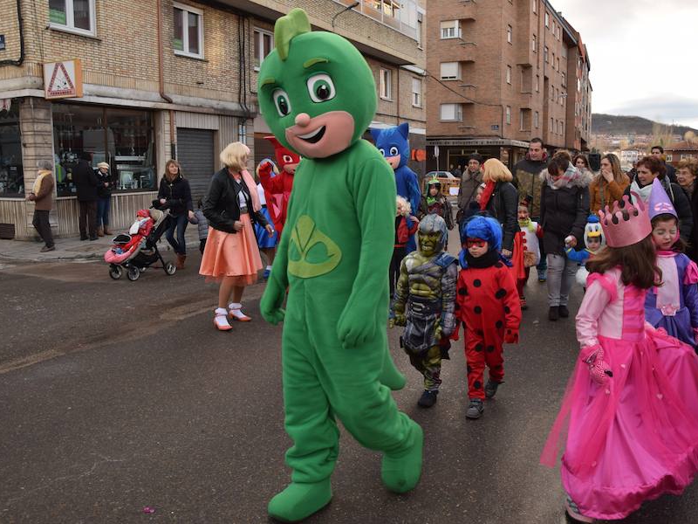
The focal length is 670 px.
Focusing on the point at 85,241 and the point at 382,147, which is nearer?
the point at 382,147

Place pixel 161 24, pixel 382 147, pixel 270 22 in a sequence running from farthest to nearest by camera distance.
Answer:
pixel 270 22 > pixel 161 24 > pixel 382 147

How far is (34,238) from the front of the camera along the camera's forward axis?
14.3 m

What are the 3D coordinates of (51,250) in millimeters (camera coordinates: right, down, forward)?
(-5737, -228, 12967)

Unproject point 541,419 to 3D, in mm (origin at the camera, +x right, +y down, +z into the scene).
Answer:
(1292, 1057, 4451)

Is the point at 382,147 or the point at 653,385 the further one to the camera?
the point at 382,147

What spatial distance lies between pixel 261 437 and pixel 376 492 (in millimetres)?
994

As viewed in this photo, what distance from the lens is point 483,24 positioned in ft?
144

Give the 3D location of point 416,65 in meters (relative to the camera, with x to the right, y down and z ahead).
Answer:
(3.12, -9.02, 30.64)

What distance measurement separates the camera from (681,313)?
4454 mm

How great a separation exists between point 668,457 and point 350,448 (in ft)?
5.76

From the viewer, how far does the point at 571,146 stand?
67.7 m

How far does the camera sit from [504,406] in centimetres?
471

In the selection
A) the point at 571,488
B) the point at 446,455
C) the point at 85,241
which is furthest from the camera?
the point at 85,241

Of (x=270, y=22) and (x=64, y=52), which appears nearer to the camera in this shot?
(x=64, y=52)

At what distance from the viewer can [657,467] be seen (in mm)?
3027

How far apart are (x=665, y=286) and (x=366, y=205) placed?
2522 mm

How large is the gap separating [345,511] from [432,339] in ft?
4.99

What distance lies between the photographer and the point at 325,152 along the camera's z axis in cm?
310

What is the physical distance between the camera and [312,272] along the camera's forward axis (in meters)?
3.09

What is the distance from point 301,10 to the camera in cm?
327

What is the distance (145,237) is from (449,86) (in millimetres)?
37985

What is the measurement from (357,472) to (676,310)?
2.43m
